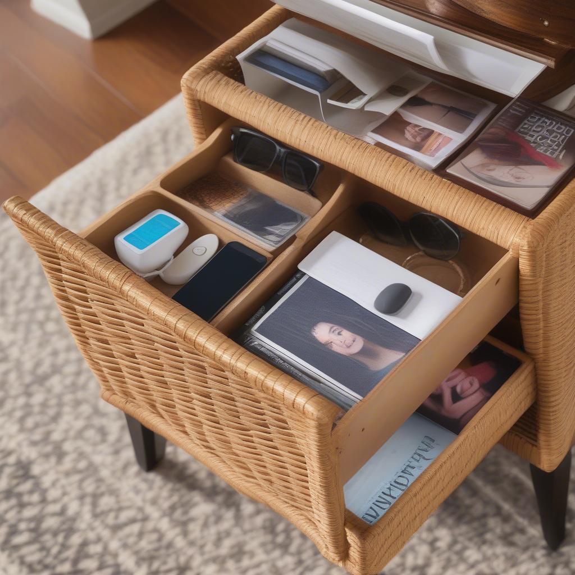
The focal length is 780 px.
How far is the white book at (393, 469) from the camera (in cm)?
97.8
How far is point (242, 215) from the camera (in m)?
1.053
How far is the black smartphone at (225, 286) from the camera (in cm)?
95.5
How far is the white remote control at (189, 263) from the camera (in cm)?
100.3
